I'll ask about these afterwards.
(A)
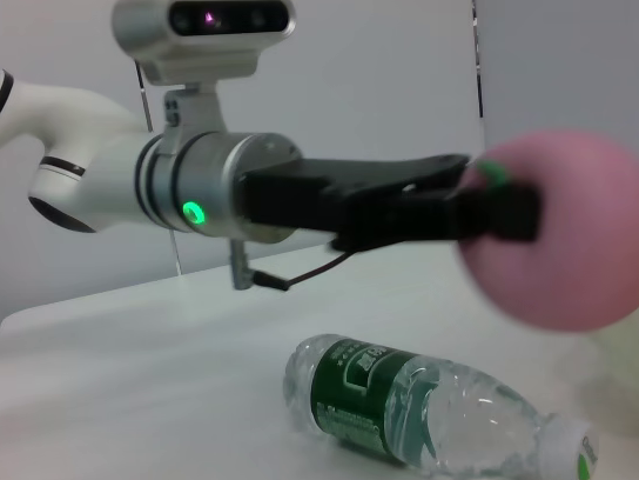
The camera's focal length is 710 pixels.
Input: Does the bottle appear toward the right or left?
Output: Right
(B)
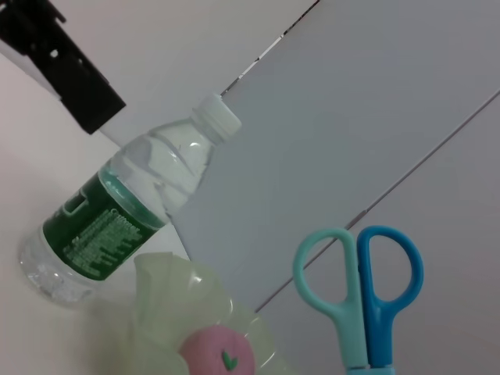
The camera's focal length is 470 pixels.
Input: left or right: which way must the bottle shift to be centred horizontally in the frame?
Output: Right
